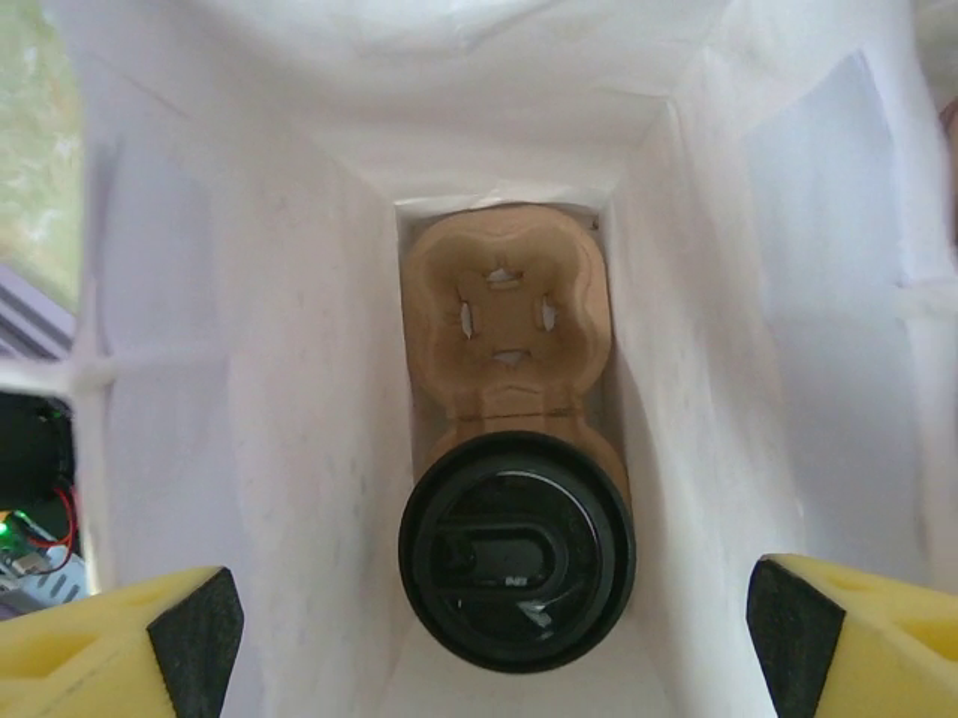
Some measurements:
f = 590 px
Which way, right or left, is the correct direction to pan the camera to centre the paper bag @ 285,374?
left
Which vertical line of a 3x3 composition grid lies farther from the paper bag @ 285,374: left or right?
right
